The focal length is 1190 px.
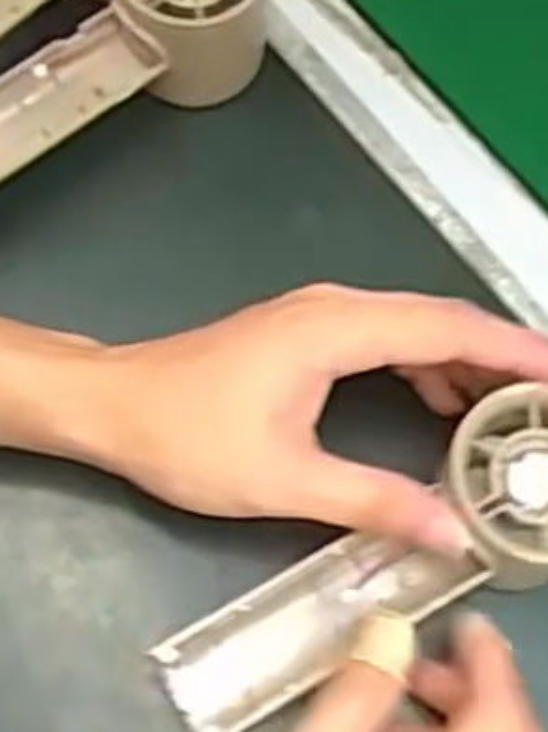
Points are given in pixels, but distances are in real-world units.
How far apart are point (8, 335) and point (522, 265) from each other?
0.20 m

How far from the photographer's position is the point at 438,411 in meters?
0.42

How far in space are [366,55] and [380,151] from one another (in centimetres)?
4.3

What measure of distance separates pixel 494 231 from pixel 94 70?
16.4 centimetres

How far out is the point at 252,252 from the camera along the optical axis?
465 millimetres

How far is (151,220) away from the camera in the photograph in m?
0.46

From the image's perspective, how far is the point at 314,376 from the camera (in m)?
0.36

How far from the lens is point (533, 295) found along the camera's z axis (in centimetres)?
45.4

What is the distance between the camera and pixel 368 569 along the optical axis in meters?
0.38

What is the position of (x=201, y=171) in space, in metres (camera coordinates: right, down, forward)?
(-0.028, -0.076, 0.464)

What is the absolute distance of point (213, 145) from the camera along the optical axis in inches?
18.33

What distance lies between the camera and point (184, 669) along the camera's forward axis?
14.39 inches

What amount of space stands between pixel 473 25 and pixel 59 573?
346mm

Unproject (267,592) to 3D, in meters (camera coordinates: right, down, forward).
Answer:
(-0.002, 0.071, 0.373)

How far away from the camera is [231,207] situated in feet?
1.52

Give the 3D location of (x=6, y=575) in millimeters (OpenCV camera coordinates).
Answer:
(-89, 70, 395)

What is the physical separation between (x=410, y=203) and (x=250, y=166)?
0.06 metres

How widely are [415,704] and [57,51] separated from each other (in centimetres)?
26.3
